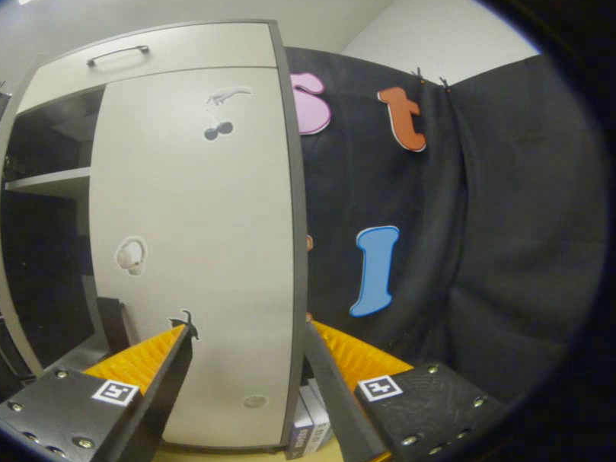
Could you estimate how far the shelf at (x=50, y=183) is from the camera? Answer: It's roughly 21.5 centimeters from the lens.
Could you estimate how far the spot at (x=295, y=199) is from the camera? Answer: It's roughly 27.6 centimeters from the lens.
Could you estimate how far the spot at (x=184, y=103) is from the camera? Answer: It's roughly 23.6 centimeters from the lens.
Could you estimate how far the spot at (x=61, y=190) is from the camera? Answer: It's roughly 27.4 centimeters from the lens.
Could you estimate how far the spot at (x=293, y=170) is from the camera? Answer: It's roughly 27.6 centimeters from the lens.
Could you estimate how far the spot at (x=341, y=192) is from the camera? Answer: It's roughly 63.1 centimeters from the lens.
